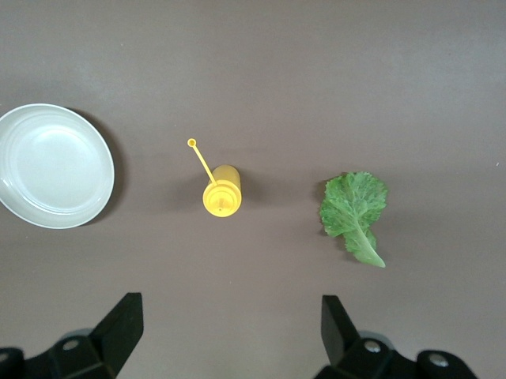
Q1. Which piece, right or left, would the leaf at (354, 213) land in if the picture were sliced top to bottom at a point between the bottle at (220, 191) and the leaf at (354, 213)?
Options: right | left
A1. right

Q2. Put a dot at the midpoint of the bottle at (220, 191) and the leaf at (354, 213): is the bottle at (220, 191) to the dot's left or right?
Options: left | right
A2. left

